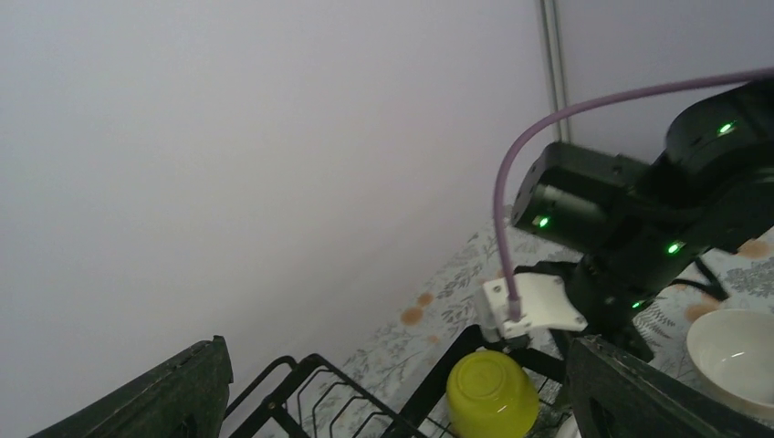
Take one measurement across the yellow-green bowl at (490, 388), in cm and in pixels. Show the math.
Physical size ≈ 10.4 cm
Edges: (446, 394), (537, 394)
Size in pixels = 537 − 446 = 91 px
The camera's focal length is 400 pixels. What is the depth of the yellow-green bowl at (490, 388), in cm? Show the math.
Distance from the camera = focal length × physical size ÷ size in pixels = 400 × 10.4 ÷ 91 = 45.7 cm
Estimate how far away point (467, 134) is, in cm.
71.1
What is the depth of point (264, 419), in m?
0.328
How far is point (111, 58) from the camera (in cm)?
36.9
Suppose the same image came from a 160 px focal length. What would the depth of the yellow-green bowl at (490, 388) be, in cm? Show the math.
Distance from the camera = focal length × physical size ÷ size in pixels = 160 × 10.4 ÷ 91 = 18.3 cm
